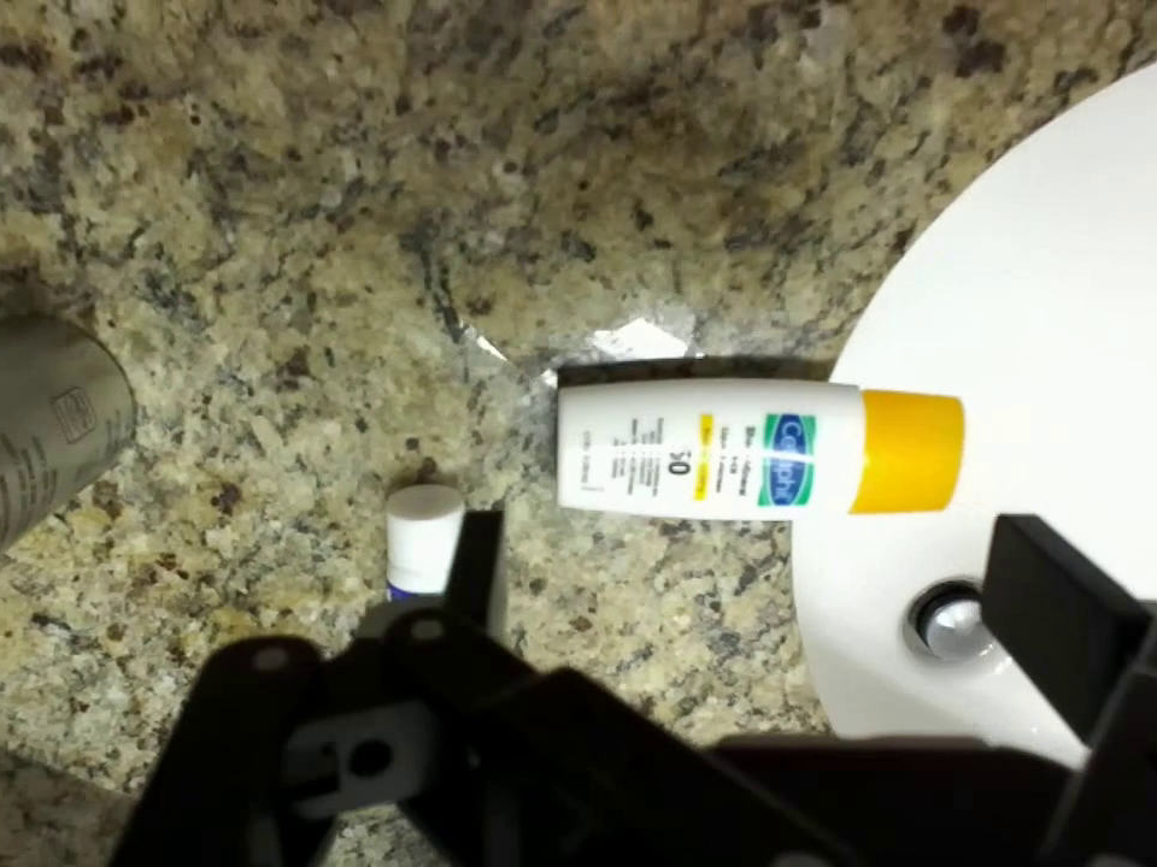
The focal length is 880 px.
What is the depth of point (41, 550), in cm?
28.1
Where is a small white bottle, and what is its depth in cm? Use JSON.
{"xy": [745, 449], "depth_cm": 25.0}
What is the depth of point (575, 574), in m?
0.29
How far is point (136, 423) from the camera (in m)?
0.27
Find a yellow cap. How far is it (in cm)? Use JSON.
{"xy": [916, 425], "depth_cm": 25.2}
